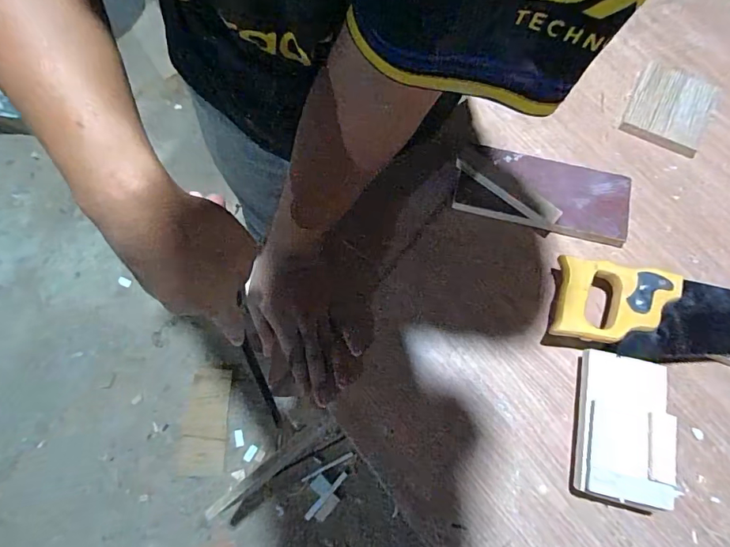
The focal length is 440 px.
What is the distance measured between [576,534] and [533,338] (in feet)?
0.652

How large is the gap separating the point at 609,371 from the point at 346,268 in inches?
11.97

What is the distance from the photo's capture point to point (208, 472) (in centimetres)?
112.2

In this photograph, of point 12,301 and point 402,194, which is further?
point 12,301

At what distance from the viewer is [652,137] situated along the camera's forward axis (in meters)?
0.590

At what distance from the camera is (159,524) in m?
1.088

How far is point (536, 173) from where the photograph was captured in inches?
22.23

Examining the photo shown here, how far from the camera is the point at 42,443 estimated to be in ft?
3.746

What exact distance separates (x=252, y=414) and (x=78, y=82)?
1.060m

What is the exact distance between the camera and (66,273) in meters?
1.288

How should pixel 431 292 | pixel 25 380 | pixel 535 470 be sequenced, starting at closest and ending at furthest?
pixel 535 470 → pixel 431 292 → pixel 25 380

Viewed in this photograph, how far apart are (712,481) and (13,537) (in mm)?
1398

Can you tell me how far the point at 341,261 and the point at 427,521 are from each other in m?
0.291

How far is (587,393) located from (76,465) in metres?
1.232

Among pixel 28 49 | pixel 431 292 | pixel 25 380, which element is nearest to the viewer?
pixel 28 49

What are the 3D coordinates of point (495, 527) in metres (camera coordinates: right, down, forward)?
(0.132, 0.256, 0.448)

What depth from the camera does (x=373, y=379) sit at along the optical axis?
499 mm

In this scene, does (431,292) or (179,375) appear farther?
(179,375)

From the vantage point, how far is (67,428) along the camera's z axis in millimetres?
1159

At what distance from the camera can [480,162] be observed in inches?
22.06

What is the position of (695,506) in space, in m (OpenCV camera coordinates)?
(0.339, 0.238, 0.455)

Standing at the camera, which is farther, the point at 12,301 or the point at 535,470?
the point at 12,301

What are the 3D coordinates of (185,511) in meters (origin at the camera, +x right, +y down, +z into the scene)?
(-0.442, 0.587, 1.094)
